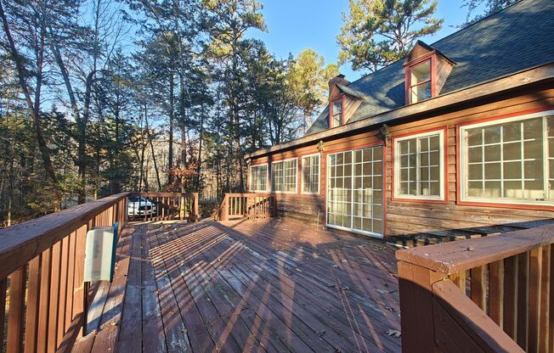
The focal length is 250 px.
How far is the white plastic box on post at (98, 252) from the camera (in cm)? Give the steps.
Endpoints: (102, 226), (98, 281)
Real size: about 36.7 cm
Size in pixels = sqrt((102 - 98)^2 + (281 - 226)^2) = 55 px
Distance from the camera = focal length * real size / size in pixels = 250 * 36.7 / 55 = 166.8 cm
